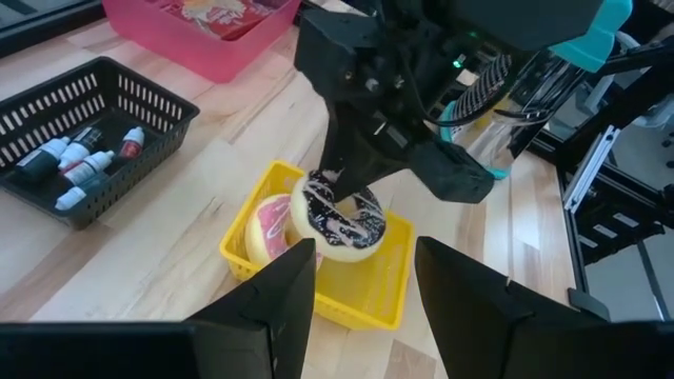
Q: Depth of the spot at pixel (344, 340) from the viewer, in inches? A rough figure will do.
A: 12 in.
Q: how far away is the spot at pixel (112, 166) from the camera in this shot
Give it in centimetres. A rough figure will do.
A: 32 cm.
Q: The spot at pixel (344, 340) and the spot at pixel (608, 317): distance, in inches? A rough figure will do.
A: 14 in.
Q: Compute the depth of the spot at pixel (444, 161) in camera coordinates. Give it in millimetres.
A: 190 mm.
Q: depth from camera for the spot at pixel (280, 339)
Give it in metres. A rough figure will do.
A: 0.06 m.
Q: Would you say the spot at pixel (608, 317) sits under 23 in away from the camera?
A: Yes.
